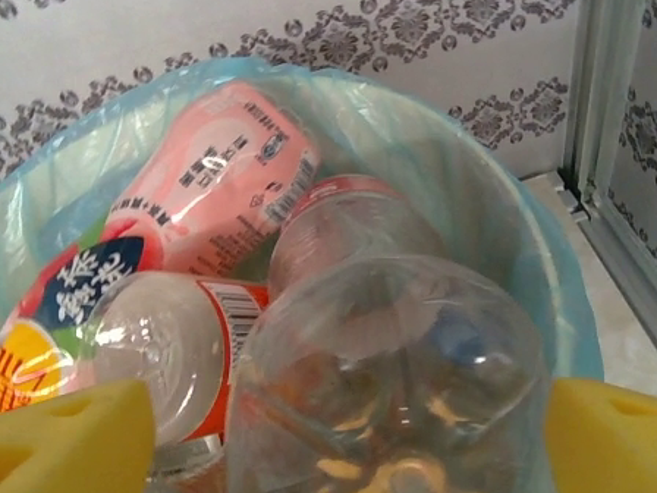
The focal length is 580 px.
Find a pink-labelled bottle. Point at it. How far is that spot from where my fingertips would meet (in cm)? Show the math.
Where the fingertips would meet: at (350, 407), depth ≈ 9.3 cm
Pink-labelled bottle: at (230, 169), depth ≈ 23.8 cm
Ahead = object depth − fingertip depth = 23.8 − 9.3 = 14.5 cm
Right of the fingertips ≈ -4.8 cm
Down from the fingertips ≈ -4.4 cm
Distance = √(ahead² + right² + down²) = √(14.5² + (-4.8)² + (-4.4)²) = 15.9 cm
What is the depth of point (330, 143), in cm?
27.2
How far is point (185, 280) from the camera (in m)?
0.21
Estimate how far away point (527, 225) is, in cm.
19.3
